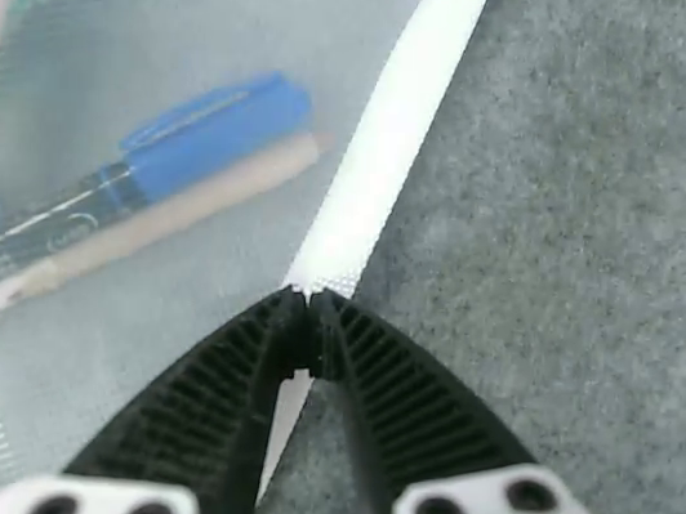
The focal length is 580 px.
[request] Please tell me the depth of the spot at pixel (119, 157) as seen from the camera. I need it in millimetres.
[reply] 146 millimetres
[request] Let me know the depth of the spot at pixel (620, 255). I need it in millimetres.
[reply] 163 millimetres
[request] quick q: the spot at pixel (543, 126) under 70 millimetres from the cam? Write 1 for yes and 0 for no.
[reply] 0
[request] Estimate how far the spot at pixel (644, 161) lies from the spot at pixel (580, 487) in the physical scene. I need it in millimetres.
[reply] 93 millimetres
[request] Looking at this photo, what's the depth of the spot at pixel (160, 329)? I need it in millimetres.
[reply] 142 millimetres
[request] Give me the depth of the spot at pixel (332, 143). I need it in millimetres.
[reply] 148 millimetres
